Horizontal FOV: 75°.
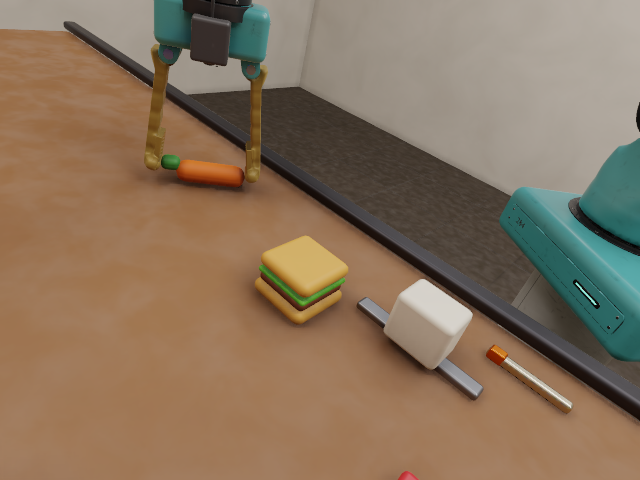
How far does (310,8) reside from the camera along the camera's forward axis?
3398 millimetres

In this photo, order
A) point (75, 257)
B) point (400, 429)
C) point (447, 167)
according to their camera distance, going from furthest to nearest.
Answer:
point (447, 167) > point (75, 257) > point (400, 429)

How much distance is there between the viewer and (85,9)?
7.501ft

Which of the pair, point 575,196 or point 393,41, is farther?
point 393,41

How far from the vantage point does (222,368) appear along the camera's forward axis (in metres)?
0.292

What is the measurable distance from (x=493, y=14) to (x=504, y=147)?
2.633 feet

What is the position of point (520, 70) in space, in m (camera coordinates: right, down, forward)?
(1.213, -1.025, 2.540)

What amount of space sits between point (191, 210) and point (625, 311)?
0.488 m

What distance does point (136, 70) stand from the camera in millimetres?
707

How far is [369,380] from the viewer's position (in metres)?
0.311

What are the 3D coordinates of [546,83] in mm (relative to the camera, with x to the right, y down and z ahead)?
(1332, -920, 2468)

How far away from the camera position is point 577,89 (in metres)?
2.375

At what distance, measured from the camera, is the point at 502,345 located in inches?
14.72

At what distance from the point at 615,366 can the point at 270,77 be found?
9.971 feet

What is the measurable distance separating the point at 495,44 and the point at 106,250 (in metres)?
2.836

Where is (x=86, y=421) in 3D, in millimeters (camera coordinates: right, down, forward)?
(-136, 105, 244)

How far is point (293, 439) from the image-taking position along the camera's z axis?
262mm

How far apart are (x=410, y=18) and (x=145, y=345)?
3.151m

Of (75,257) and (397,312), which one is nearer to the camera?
(397,312)

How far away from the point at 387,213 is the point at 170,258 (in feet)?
6.346

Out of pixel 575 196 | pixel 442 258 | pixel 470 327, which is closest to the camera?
pixel 470 327

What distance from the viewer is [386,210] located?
225.9 centimetres

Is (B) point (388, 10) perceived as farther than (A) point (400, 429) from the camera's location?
Yes
